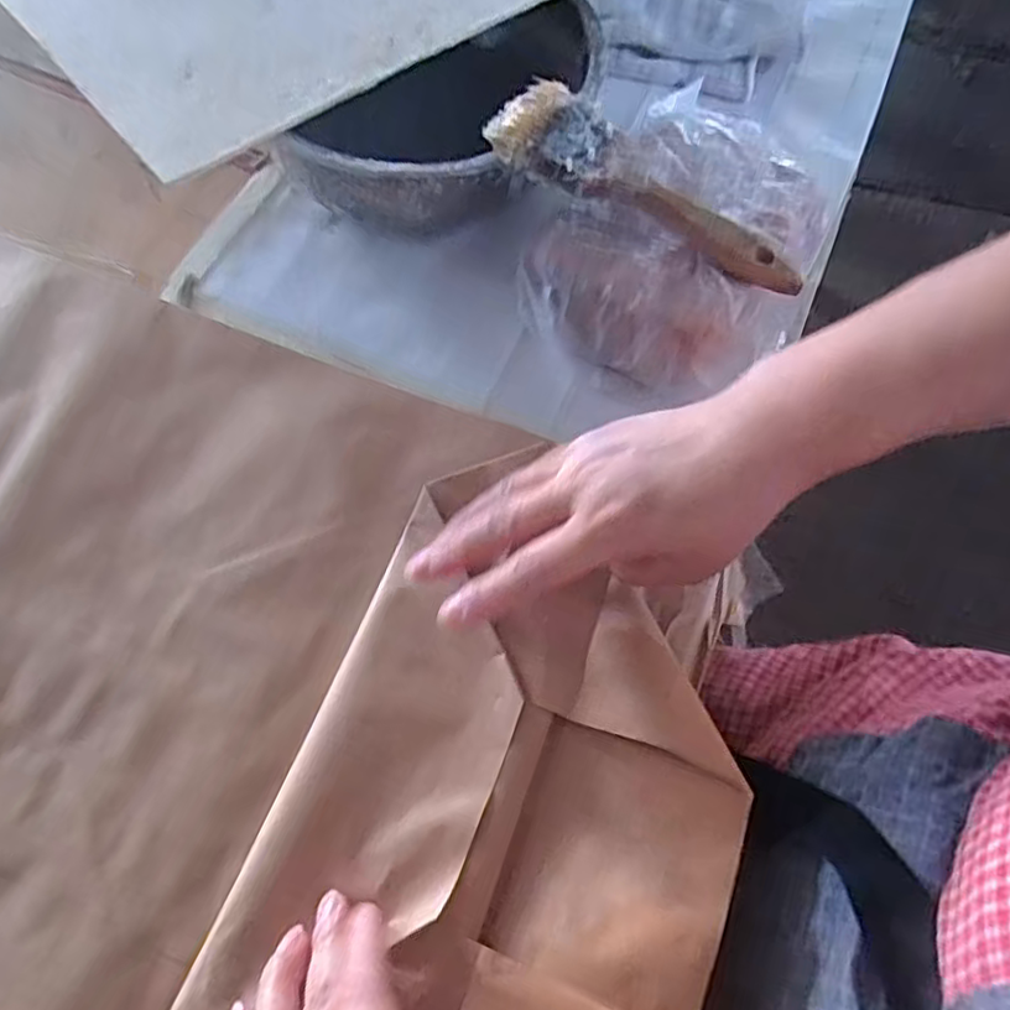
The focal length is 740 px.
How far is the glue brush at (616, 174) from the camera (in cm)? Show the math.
Edges: (513, 98), (796, 295)
Real size across the line of sight: about 17.8 cm
Size in pixels = sqrt((796 - 513)^2 + (295 - 98)^2) = 345 px
Depth = focal length * real size / size in pixels = 740 * 17.8 / 345 = 38.2 cm
